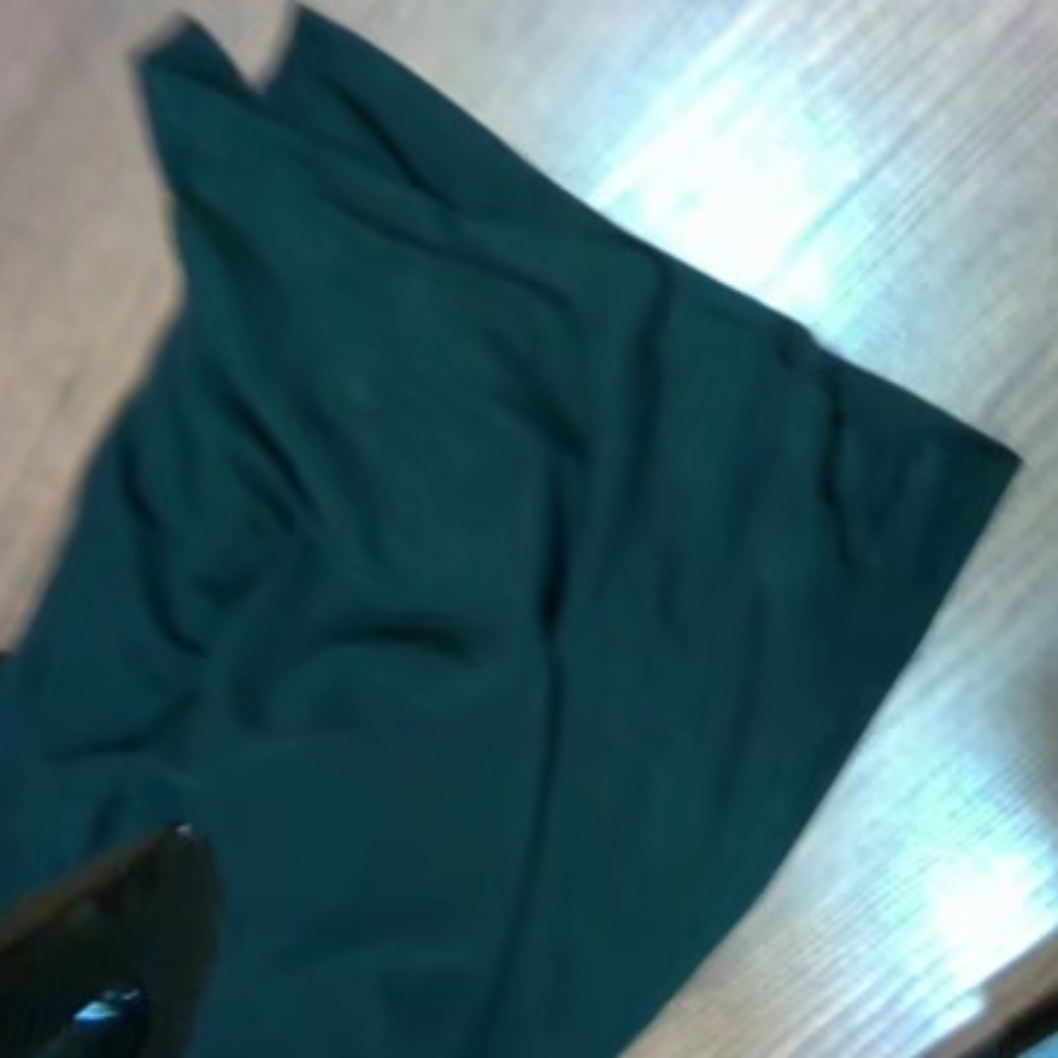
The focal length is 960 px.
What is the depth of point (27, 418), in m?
0.451
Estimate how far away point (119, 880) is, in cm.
7.9
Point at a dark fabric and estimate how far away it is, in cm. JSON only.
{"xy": [524, 539], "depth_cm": 39.4}
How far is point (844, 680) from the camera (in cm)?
38.0
